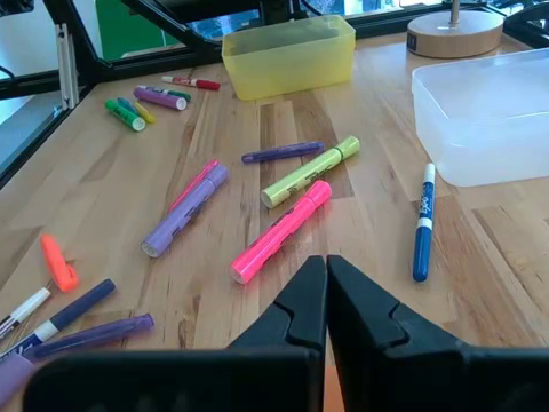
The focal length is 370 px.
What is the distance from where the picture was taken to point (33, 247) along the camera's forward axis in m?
0.358

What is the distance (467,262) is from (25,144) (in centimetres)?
57.4

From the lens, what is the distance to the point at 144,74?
71.3 centimetres

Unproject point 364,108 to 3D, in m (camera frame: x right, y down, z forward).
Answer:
(0.114, -0.124, 0.461)

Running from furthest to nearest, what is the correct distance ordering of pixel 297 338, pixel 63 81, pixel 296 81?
pixel 63 81 → pixel 296 81 → pixel 297 338

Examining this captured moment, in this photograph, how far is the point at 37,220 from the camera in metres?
0.393

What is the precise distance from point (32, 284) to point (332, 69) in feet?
1.440

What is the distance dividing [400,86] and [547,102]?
0.175m

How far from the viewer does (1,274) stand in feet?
1.100

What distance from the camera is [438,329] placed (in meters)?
0.062

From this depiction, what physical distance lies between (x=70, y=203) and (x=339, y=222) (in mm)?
292

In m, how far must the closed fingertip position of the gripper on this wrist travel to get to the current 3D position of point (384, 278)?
0.166

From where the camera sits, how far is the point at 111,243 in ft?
1.122

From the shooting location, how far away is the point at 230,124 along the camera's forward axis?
489mm

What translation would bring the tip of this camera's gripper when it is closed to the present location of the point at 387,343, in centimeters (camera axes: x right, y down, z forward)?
(0.2, 0.4, -5.1)

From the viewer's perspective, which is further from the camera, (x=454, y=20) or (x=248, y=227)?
(x=454, y=20)

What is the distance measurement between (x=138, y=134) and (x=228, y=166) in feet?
0.587

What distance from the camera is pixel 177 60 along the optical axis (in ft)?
2.299

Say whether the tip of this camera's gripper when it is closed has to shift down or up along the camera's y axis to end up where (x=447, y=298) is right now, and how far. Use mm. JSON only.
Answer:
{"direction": "down", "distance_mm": 42}

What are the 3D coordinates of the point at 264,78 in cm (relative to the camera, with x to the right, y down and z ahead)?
(-1.3, -18.2, 52.8)

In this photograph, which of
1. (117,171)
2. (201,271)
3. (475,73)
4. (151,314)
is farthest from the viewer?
(117,171)

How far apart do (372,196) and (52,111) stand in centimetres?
56.7

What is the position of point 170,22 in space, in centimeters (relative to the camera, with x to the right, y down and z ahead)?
(-18.1, -32.4, 65.6)

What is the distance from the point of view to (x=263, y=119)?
0.485 metres

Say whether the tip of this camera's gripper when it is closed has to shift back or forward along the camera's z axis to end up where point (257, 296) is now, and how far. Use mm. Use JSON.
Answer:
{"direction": "forward", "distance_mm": 158}

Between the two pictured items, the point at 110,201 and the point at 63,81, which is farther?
the point at 63,81

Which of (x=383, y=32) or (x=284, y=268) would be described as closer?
(x=284, y=268)
